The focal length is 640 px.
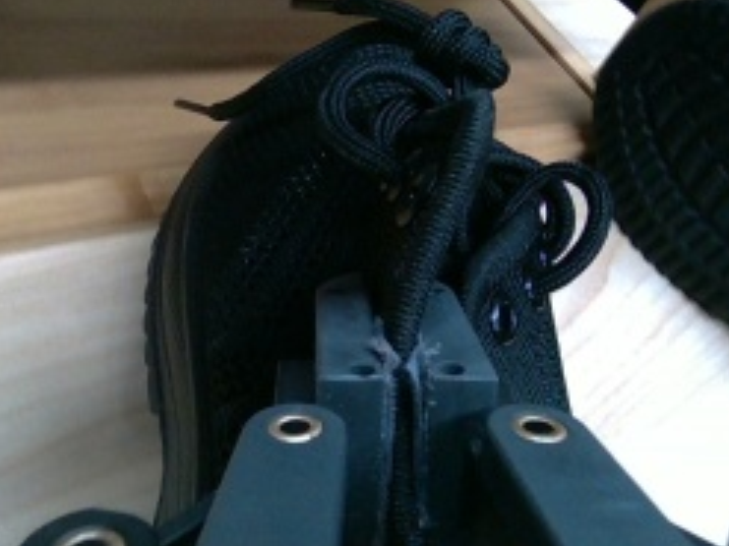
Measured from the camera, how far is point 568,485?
0.065 meters

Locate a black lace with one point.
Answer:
(426, 231)

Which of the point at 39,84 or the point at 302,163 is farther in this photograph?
the point at 39,84

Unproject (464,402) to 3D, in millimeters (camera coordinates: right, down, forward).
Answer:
(13, 17, 82)

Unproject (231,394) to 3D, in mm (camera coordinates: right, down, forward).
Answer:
(-25, 23, 117)

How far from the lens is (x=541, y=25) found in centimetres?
44.3

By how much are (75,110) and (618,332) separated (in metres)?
0.255

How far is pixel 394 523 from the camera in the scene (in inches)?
3.19

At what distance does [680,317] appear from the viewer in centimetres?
32.3

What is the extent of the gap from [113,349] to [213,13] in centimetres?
20.2

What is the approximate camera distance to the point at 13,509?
16.5 centimetres

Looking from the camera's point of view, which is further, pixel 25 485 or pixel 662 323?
pixel 662 323

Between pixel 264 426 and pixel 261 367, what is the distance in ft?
0.150

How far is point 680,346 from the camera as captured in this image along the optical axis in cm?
30.9

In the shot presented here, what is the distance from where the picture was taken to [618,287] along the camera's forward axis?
319 millimetres

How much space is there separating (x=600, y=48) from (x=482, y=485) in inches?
17.99

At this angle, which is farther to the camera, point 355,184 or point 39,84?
point 39,84

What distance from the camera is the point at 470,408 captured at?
8.2 centimetres
